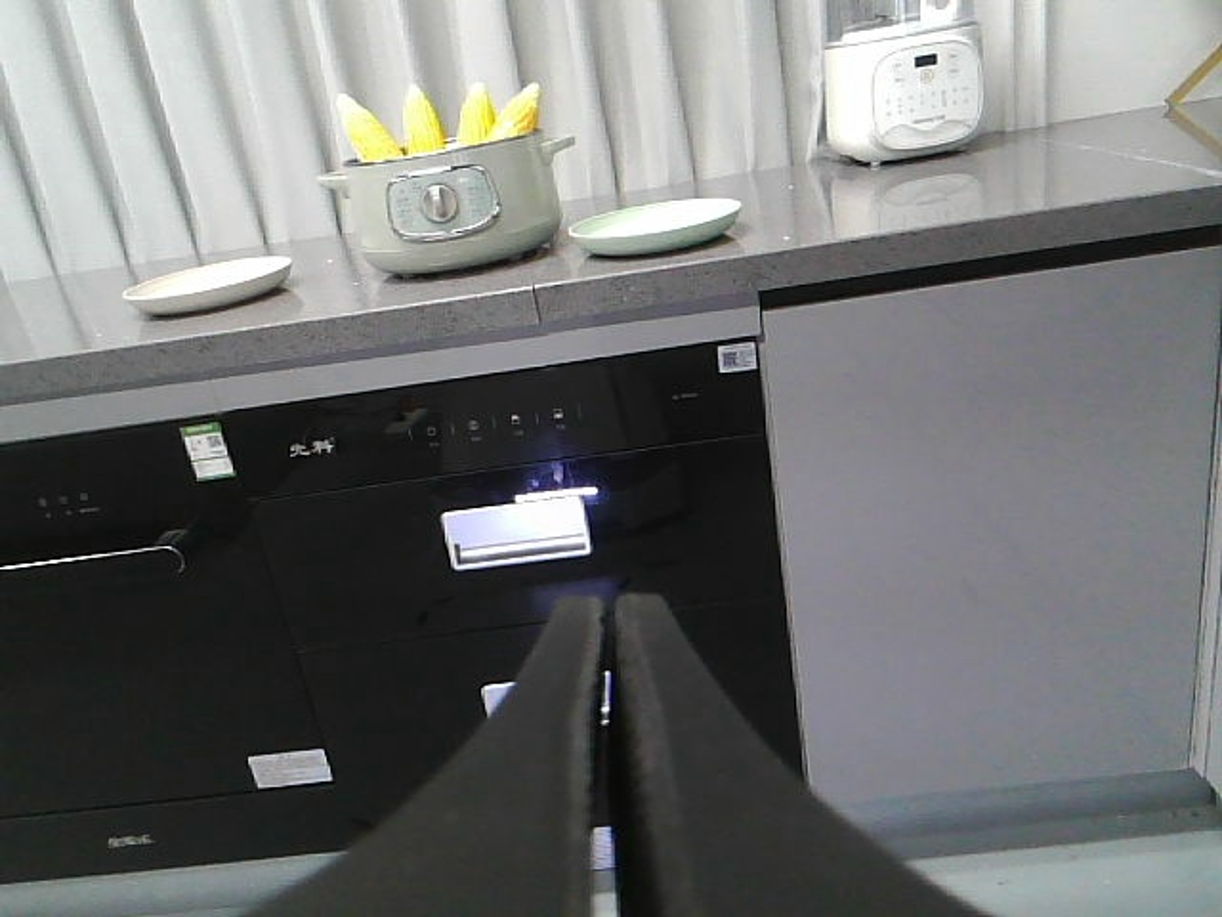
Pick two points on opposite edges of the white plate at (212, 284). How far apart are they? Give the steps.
Real size ≈ 19.2 cm
Edge pixels: (132, 303), (288, 268)
Apparent size = √((288 − 132)² + (303 − 268)²) = 160 px
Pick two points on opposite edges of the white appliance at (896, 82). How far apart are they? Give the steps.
Real size ≈ 21.5 cm
Edge pixels: (825, 82), (982, 82)
Apparent size = 982 − 825 = 157 px
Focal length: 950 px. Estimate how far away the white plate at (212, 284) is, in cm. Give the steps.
Distance = focal length × real size ÷ apparent size = 950 × 19.2 ÷ 160 = 114.0 cm
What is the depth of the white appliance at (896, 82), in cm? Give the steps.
Distance = focal length × real size ÷ apparent size = 950 × 21.5 ÷ 157 = 130.1 cm
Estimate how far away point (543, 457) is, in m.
1.056
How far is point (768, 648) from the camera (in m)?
1.144
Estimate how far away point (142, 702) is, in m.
1.243
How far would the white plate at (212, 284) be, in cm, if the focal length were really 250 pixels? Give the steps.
Distance = focal length × real size ÷ apparent size = 250 × 19.2 ÷ 160 = 30.0 cm
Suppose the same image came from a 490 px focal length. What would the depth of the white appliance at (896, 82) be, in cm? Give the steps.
Distance = focal length × real size ÷ apparent size = 490 × 21.5 ÷ 157 = 67.1 cm
